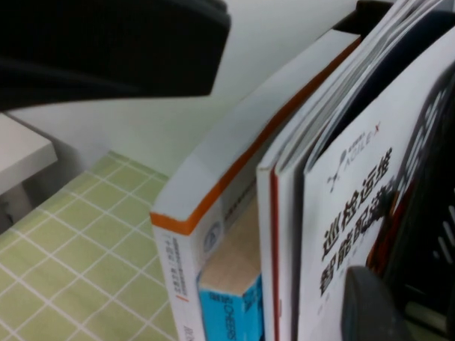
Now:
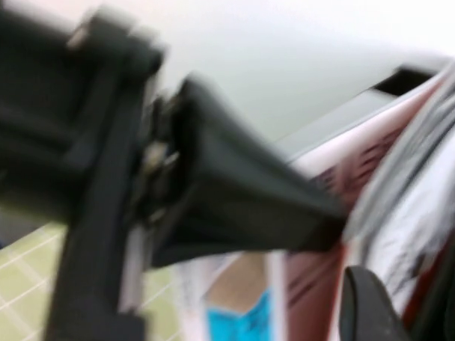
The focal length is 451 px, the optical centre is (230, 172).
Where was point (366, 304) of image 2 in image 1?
on the gripper
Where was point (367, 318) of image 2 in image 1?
on the gripper
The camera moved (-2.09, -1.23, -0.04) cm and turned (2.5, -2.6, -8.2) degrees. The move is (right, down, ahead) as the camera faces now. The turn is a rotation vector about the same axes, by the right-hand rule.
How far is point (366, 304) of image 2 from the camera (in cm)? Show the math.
Same point in image 1: it moves with the camera, so can't triangulate
Depth by eye ≈ 9.0 cm
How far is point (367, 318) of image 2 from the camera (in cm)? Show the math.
Same point in image 1: it moves with the camera, so can't triangulate
Depth by eye ≈ 8.5 cm
